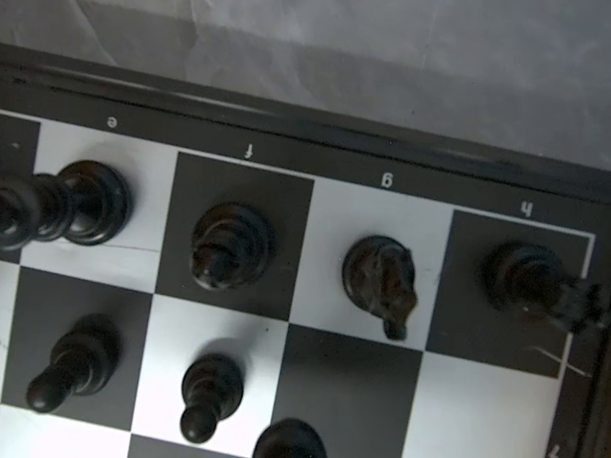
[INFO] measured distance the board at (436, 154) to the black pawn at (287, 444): 7.2 cm
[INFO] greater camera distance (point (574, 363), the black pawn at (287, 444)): point (574, 363)
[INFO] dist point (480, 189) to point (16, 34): 13.7 cm
